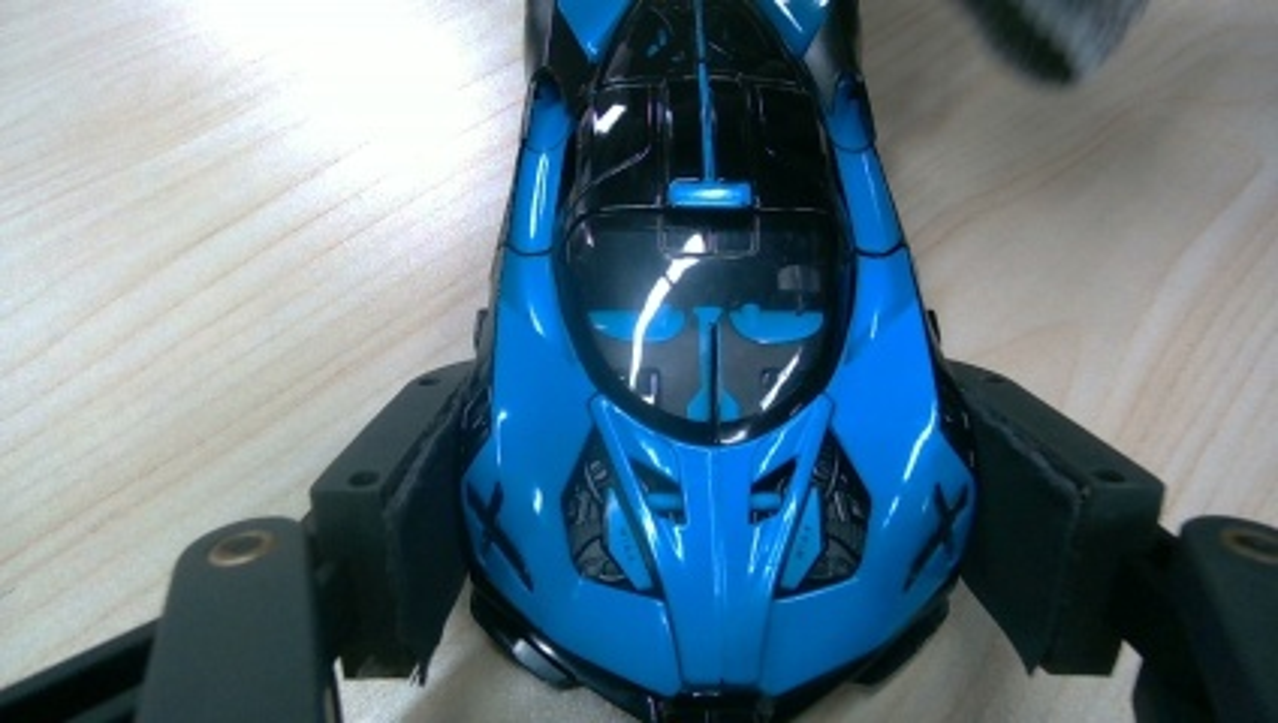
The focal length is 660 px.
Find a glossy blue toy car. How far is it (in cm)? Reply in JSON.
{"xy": [721, 492], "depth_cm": 7.3}
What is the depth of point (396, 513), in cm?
6.3
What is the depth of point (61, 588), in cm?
9.8
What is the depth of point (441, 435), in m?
0.076
